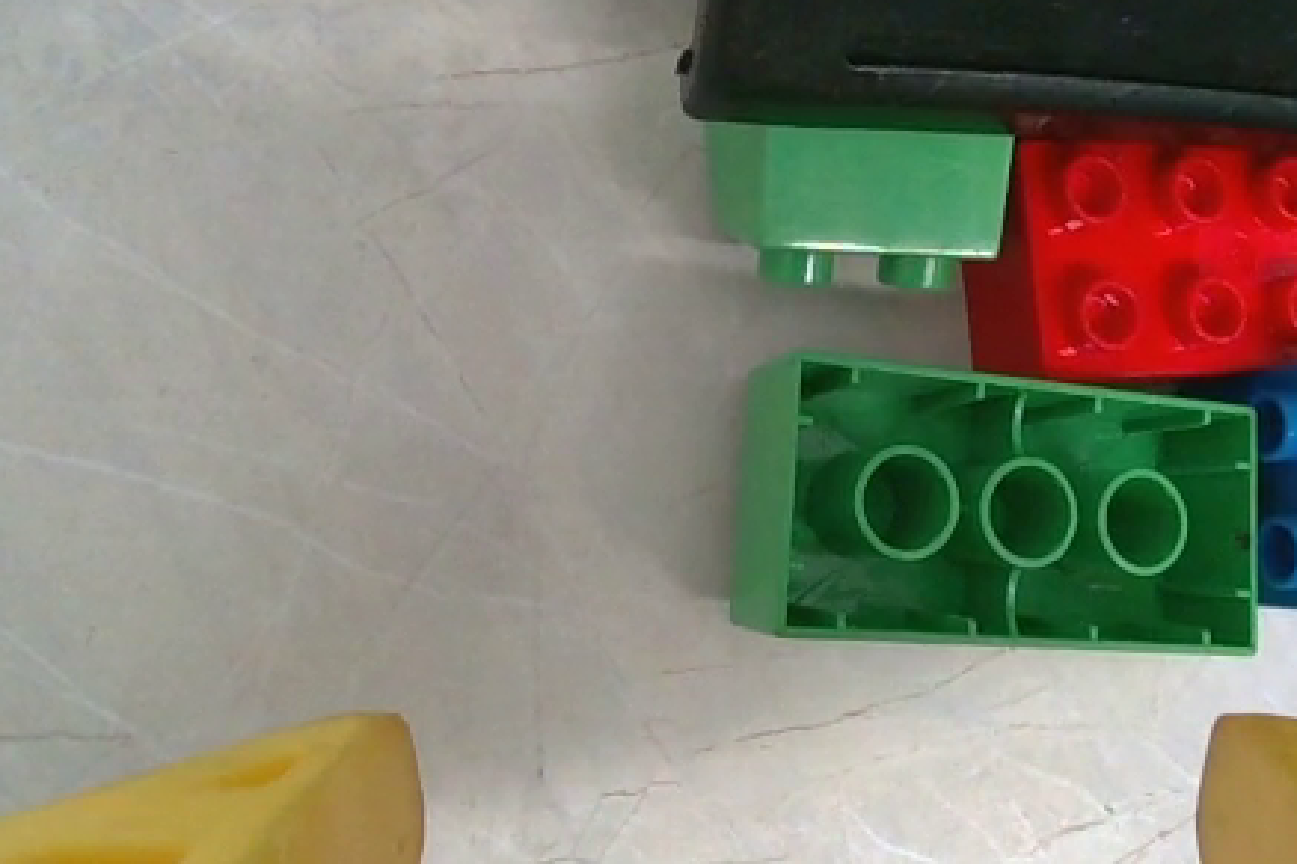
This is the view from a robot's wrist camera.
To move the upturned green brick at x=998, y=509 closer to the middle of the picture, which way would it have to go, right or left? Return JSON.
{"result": "left"}
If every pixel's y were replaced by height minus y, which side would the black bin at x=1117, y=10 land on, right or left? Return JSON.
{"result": "right"}
